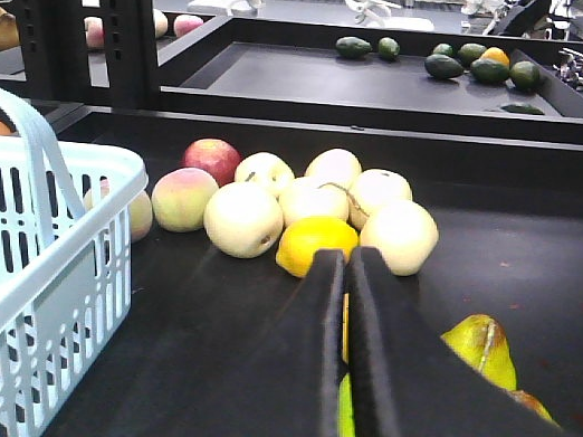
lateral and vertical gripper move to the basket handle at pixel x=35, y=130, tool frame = left: 18cm, down: 4cm
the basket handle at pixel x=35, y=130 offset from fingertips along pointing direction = 22cm
